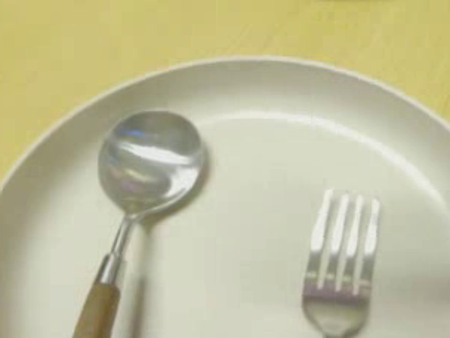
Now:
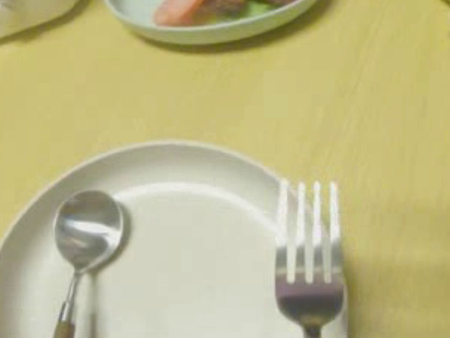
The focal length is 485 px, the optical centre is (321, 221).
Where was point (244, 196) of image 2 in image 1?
[372, 136]
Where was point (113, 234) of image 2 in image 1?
[185, 170]
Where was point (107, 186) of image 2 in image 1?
[181, 107]
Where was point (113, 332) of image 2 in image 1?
[164, 310]
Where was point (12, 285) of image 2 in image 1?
[20, 229]
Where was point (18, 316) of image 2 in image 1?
[21, 276]
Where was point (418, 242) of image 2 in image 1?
out of view
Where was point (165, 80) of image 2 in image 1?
[248, 16]
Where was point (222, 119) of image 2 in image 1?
[324, 61]
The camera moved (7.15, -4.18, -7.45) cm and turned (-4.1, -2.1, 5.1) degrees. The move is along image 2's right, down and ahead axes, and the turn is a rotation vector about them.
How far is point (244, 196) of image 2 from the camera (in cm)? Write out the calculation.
Match in image 1: (372, 136)
Lens distortion: too large to triangulate
Depth ≈ 28.6 cm
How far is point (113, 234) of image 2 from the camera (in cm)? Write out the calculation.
Match in image 1: (185, 170)
Lens distortion: too large to triangulate
Depth ≈ 26.9 cm
